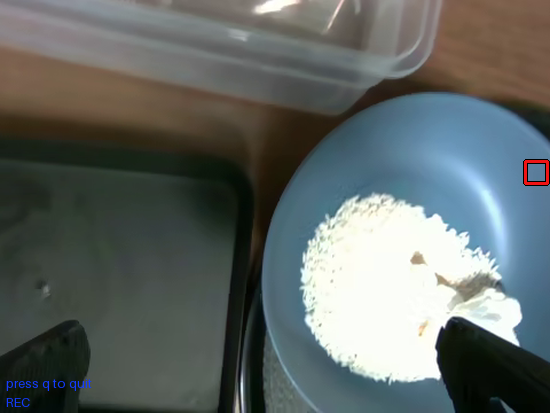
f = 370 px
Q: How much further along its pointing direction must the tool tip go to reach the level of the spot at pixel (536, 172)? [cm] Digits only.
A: 14.6
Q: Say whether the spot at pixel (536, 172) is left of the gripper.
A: no
